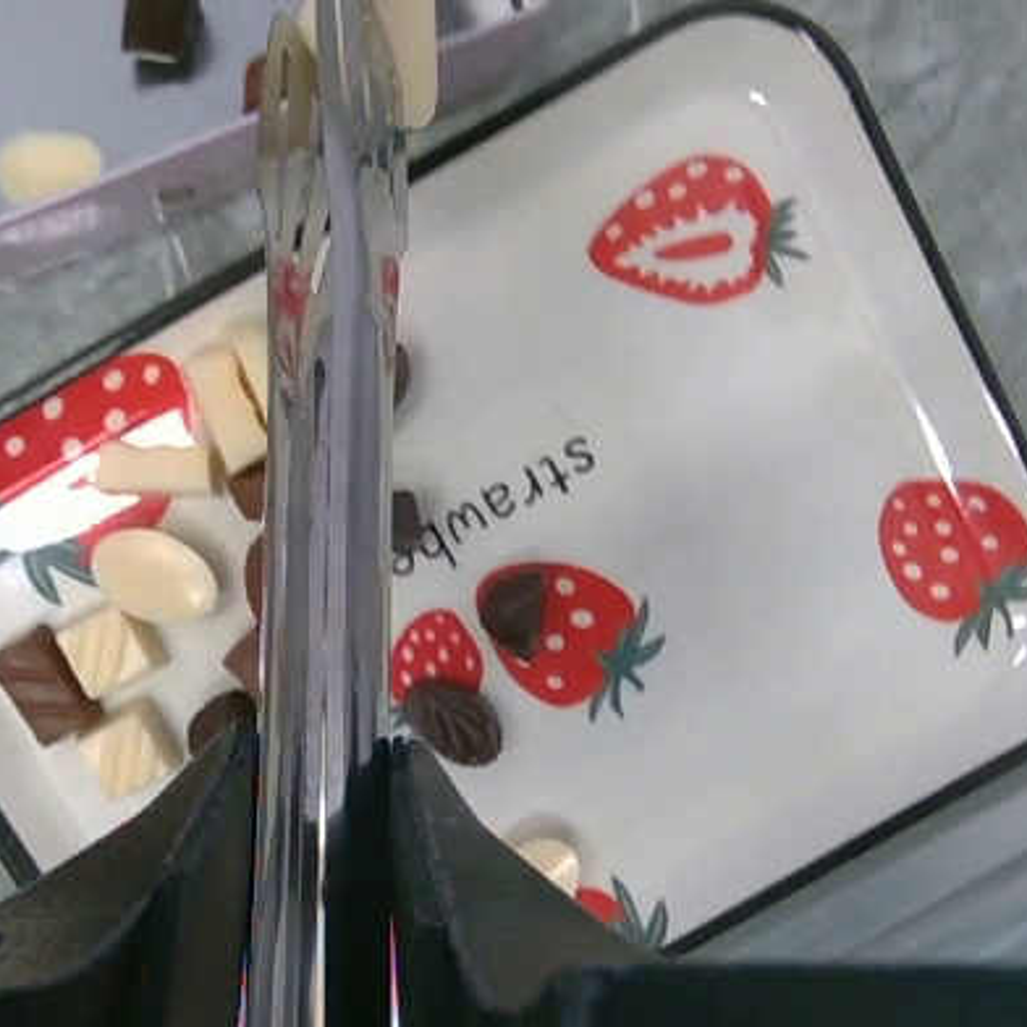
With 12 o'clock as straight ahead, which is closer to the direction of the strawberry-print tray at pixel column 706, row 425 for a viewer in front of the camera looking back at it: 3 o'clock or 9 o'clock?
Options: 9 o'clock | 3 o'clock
9 o'clock
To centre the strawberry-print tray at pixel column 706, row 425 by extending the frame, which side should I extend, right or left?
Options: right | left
right
